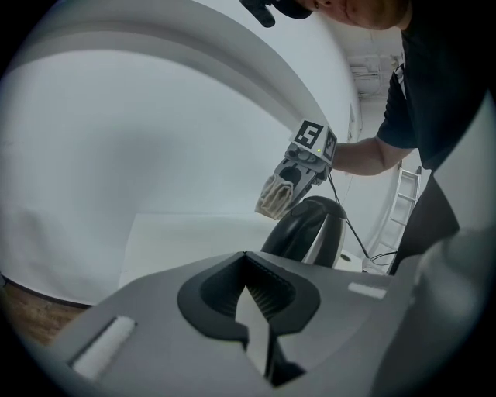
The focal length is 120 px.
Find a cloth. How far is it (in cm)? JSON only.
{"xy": [278, 193], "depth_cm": 21.8}
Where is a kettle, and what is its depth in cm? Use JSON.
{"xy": [310, 232], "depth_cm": 15.1}
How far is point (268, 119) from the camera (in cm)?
50.5
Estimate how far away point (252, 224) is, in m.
0.539
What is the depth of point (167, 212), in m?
0.396
